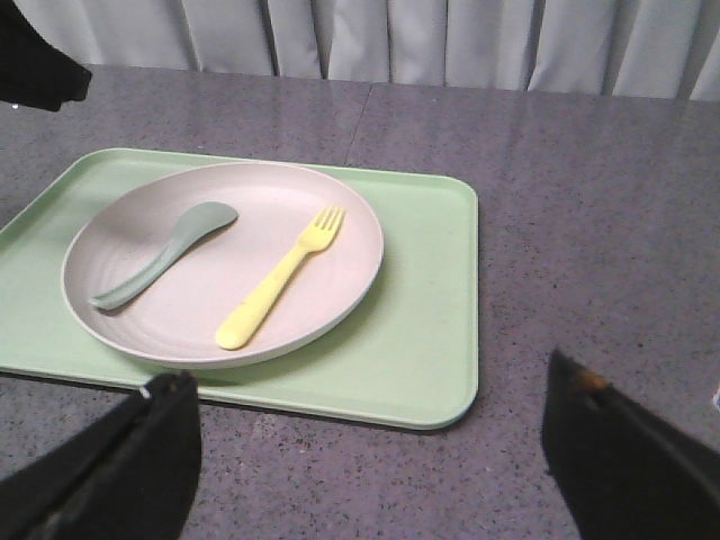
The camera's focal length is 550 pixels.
Judging by depth only, is the surface at (683, 371) nearer to the viewer than the surface at (496, 196)?
yes
Which is further off, the surface at (275, 321) or the surface at (269, 415)?
surface at (275, 321)
Distance of the surface at (638, 295) from the lens (inches)?
16
Can you tell how far the surface at (429, 250) is from the camera (inches)?
17
Is the surface at (30, 426) more distant from the camera than 8.2 in?
yes
How far is the surface at (683, 371) from the surface at (275, 321) (inches)?
10
